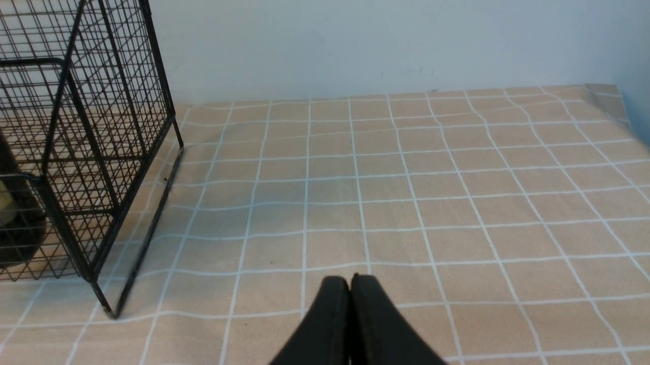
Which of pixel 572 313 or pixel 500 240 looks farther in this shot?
pixel 500 240

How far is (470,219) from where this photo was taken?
0.384m

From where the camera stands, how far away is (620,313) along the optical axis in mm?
300

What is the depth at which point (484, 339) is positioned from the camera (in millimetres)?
286

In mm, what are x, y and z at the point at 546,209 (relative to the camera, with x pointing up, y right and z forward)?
(-15, 179, 391)

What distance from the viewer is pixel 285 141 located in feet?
1.660

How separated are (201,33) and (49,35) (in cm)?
17.3

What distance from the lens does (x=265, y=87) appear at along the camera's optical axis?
0.584 meters

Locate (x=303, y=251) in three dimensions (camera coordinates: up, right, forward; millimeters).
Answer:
(-48, -24, 359)

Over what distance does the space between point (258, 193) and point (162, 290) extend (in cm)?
12.9

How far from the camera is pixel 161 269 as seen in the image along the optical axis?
0.348m

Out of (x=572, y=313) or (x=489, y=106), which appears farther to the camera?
(x=489, y=106)

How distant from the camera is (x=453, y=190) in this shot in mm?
418

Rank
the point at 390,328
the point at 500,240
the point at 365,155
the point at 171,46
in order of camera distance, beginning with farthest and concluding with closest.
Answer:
the point at 171,46, the point at 365,155, the point at 500,240, the point at 390,328

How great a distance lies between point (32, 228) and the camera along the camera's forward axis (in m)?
0.305

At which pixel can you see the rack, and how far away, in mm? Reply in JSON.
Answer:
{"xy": [86, 126], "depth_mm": 300}

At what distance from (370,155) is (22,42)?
1.398ft

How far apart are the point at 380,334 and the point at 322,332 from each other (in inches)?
0.42
